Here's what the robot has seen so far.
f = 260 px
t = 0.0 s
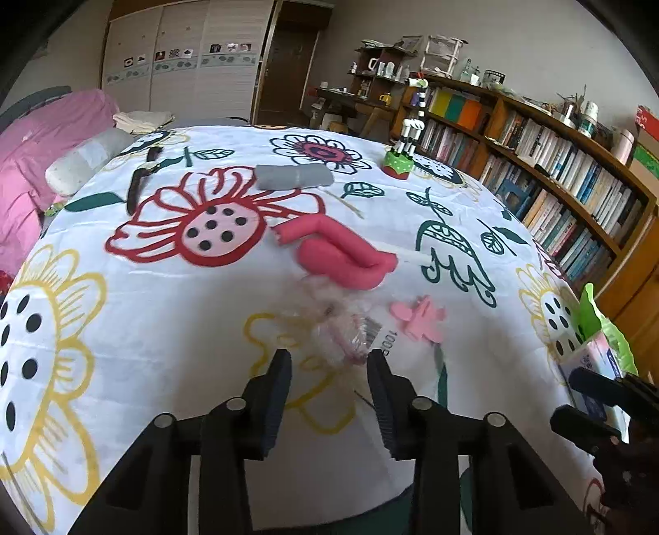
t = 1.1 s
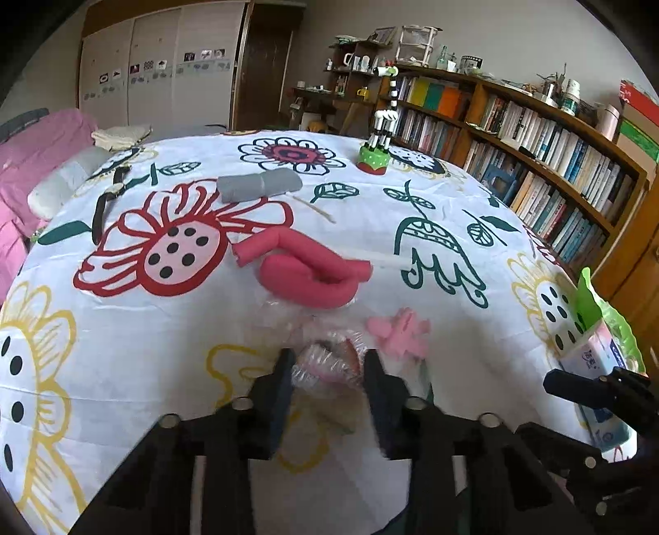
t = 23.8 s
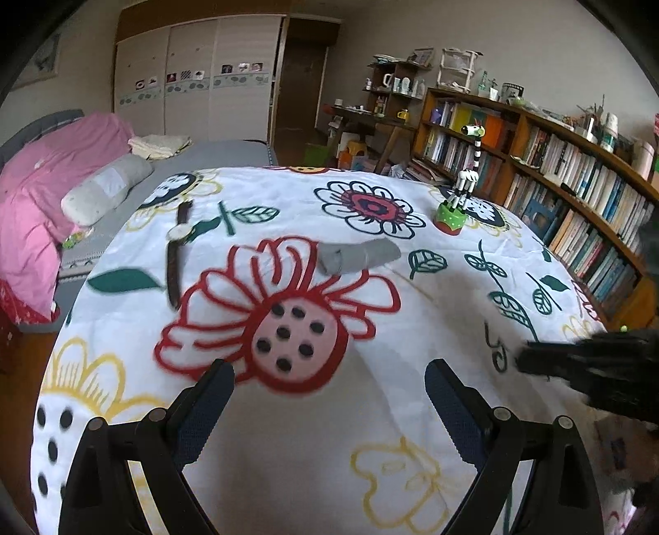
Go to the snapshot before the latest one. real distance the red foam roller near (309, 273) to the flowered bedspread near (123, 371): 12.8 centimetres
